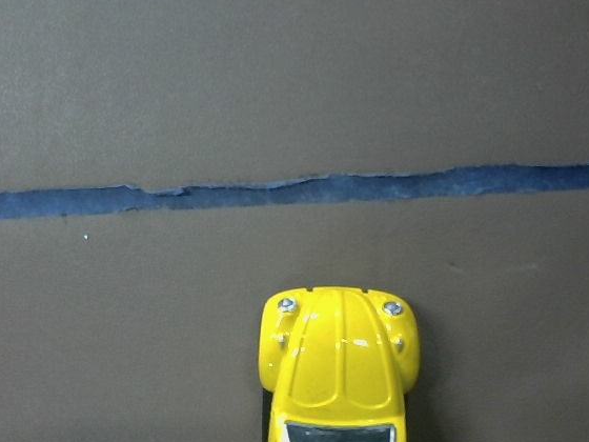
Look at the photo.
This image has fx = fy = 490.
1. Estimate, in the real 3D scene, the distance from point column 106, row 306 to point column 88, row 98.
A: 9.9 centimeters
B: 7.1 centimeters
B
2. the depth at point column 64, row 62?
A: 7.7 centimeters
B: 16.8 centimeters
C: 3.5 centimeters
B
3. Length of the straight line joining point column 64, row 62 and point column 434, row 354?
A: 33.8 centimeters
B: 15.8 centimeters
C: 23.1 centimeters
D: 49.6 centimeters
B
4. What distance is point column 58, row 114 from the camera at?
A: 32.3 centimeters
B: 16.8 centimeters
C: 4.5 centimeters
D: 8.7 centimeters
B
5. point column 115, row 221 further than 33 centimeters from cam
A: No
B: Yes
A
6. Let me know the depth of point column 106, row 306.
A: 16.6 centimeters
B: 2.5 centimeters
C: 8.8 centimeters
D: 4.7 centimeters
A
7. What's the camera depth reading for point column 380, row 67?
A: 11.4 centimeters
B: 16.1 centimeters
B
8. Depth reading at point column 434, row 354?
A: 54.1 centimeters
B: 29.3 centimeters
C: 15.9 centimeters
C
